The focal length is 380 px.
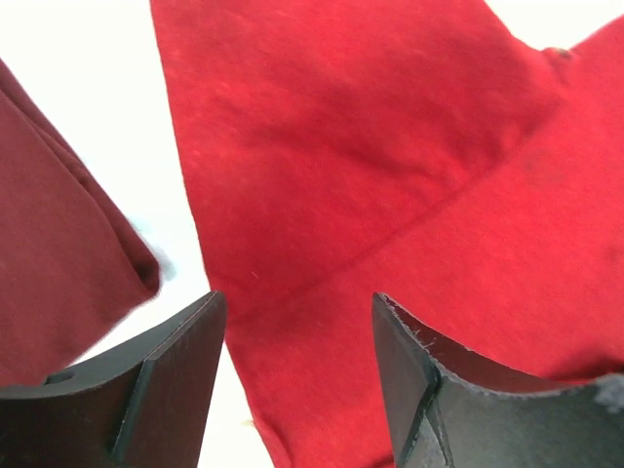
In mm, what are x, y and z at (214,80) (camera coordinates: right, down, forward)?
(-47, -70, 170)

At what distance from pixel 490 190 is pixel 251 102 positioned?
12.4 cm

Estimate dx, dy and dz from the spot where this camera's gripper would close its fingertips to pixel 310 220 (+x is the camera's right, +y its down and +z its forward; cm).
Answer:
(0.4, -3.2, 3.9)

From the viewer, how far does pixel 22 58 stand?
0.168 m

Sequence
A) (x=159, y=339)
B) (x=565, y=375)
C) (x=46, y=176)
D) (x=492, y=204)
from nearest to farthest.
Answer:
(x=159, y=339), (x=46, y=176), (x=492, y=204), (x=565, y=375)

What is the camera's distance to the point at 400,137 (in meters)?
0.179

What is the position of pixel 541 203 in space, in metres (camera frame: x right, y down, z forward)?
(0.114, -0.017, 0.192)

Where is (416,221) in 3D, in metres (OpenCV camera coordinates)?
(0.049, -0.008, 0.190)

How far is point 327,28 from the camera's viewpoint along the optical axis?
0.519 ft

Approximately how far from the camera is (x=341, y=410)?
209mm

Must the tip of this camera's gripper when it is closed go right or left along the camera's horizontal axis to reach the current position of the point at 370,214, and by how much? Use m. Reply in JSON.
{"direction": "right", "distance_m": 0.034}

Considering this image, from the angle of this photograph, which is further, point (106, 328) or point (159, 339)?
point (106, 328)

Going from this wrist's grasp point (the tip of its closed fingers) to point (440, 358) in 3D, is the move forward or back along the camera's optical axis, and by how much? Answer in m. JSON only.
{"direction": "back", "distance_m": 0.064}

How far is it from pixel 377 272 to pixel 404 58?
100 mm

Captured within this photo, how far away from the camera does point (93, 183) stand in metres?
0.172

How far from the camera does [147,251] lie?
0.586ft

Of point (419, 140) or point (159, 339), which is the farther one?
point (419, 140)

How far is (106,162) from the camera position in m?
0.178

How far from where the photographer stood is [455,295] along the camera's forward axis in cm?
19.9

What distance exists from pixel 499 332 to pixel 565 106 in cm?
11.9

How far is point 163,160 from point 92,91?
0.142 feet

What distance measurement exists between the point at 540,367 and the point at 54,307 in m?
0.247

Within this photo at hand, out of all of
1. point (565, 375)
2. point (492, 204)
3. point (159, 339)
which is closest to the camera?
point (159, 339)

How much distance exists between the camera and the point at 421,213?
190 mm

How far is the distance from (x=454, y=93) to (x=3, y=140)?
0.191 m

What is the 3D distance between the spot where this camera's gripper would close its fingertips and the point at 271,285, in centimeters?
4.8

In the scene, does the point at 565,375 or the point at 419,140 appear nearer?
the point at 419,140
